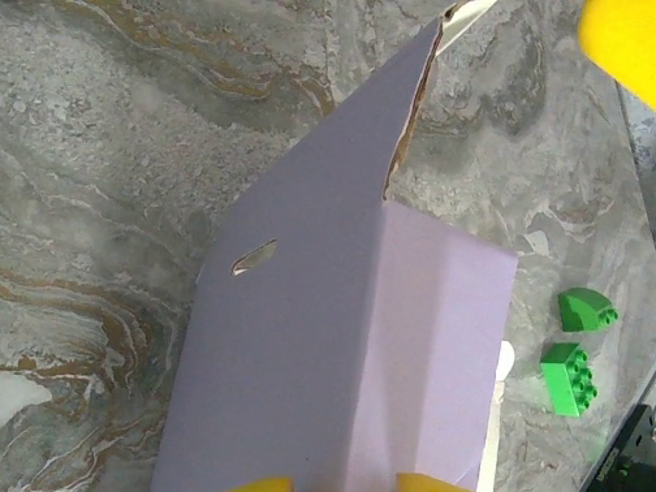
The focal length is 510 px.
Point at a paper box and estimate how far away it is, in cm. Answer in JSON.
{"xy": [348, 318], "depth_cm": 9.7}
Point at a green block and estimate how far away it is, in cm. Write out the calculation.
Pixel: (568, 376)
Edges: (559, 344), (580, 415)
Apparent span = √((580 − 559)² + (415 − 344)²) = 74 px
Actual span ≈ 5.6 cm
Depth = focal length × actual span ÷ apparent span = 510 × 5.6 ÷ 74 = 38.6 cm
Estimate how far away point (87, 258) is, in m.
0.19
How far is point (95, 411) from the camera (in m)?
0.19
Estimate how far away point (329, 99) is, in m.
0.27
